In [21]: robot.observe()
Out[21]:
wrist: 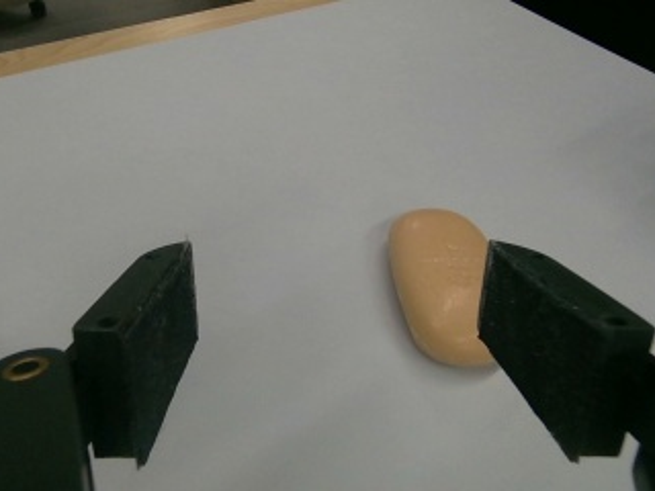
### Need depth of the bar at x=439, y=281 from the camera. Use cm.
It's 21.8 centimetres away.

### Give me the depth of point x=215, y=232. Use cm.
Estimated at 25.0 centimetres.

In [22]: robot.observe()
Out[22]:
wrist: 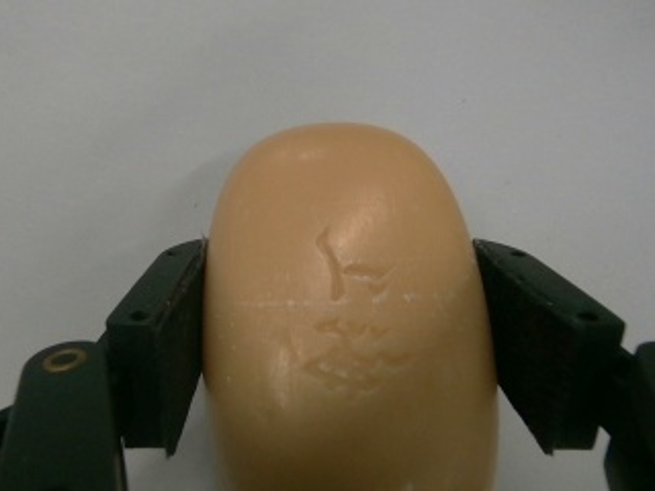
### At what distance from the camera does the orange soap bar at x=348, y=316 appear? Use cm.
Approximately 7.7 centimetres.

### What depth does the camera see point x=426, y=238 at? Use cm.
Roughly 8.6 centimetres.

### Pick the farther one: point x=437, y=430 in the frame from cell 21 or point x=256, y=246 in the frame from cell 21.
Farther: point x=256, y=246 in the frame from cell 21

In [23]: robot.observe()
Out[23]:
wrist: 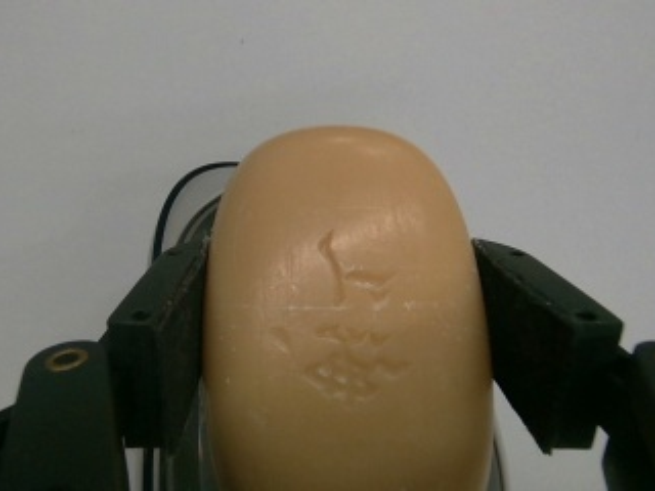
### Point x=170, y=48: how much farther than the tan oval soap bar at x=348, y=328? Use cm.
The gap is 14.7 centimetres.

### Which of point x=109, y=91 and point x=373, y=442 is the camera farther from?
Point x=109, y=91 is further.

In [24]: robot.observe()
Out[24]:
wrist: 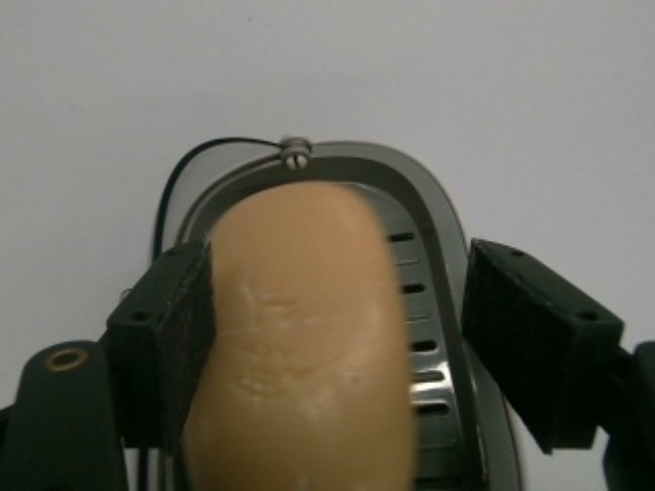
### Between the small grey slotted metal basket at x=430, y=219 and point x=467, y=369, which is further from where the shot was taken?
My answer is the small grey slotted metal basket at x=430, y=219.

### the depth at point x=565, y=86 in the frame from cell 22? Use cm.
Its depth is about 15.5 centimetres.

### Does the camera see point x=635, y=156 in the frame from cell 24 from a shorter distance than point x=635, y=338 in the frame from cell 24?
Nope.

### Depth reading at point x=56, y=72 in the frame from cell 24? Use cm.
I'd say 19.2 centimetres.

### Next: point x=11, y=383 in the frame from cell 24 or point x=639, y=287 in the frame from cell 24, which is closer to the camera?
point x=11, y=383 in the frame from cell 24

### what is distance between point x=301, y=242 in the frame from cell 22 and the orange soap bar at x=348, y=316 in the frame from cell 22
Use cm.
Around 1.6 centimetres, point to point.

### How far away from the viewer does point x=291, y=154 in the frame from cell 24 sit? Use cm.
It's 13.6 centimetres away.

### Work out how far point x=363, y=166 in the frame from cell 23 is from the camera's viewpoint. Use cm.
Looks like 9.2 centimetres.

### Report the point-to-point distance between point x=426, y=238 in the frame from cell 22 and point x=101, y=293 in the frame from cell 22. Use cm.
About 8.7 centimetres apart.

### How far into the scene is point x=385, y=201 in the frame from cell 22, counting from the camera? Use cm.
Approximately 8.8 centimetres.

